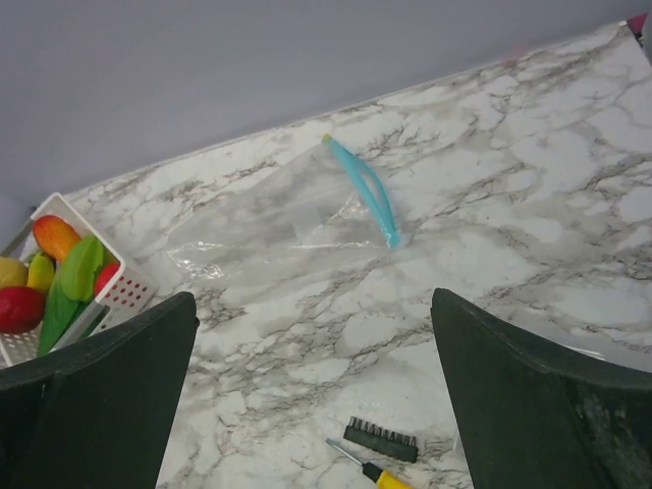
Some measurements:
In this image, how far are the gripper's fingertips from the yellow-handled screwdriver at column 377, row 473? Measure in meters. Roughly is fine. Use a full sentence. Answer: The gap between the jaw tips and the yellow-handled screwdriver at column 377, row 473 is about 0.32 meters.
